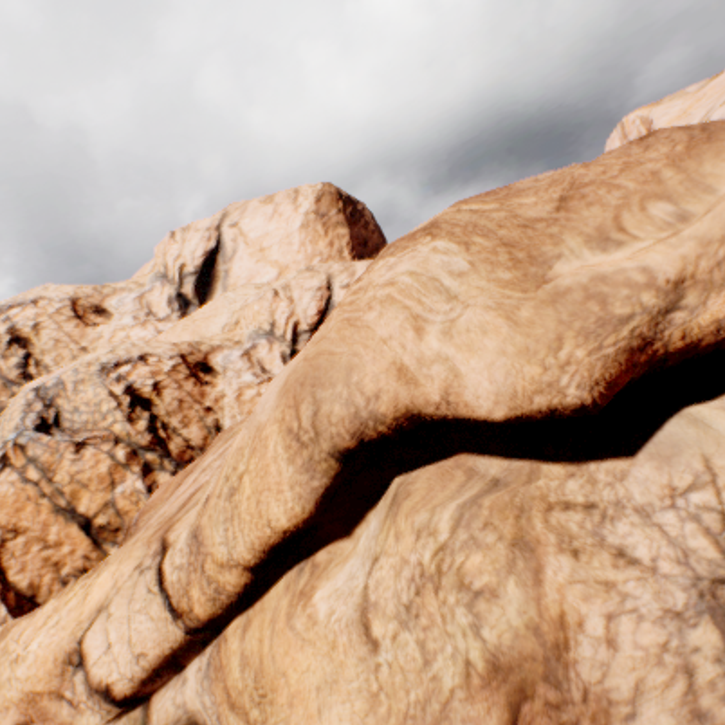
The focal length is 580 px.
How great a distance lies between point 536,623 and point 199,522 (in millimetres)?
5552

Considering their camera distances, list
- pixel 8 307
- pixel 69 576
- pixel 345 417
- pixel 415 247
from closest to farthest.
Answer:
pixel 345 417, pixel 415 247, pixel 69 576, pixel 8 307

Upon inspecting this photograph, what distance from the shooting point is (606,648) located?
5.71 metres

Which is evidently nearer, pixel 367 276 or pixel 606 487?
pixel 606 487

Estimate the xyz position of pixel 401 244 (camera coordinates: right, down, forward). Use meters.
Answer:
(0.62, -1.78, 8.86)

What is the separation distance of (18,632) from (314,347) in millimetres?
8224

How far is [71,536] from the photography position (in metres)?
37.4

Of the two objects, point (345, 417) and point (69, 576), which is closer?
point (345, 417)

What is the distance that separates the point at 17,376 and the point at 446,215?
8233cm

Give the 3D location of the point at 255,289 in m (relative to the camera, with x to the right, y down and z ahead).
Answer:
(-9.72, -6.69, 55.43)

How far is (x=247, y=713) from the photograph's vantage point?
8464 millimetres

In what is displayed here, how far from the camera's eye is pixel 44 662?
10.6m

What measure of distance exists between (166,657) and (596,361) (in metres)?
8.49

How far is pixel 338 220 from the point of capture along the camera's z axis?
76.4 metres

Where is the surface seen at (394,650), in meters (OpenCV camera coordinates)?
(0.42, 3.68, 7.18)

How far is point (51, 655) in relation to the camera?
10533mm

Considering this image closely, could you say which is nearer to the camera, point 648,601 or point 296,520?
point 648,601

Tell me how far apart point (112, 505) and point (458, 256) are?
1394 inches

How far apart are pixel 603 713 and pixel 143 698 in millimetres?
8227

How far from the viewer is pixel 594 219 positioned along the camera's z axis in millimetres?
7662

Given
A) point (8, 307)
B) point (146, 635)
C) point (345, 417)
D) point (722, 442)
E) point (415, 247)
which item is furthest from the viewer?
point (8, 307)

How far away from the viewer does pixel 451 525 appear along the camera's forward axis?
7.12 meters

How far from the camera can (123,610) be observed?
401 inches
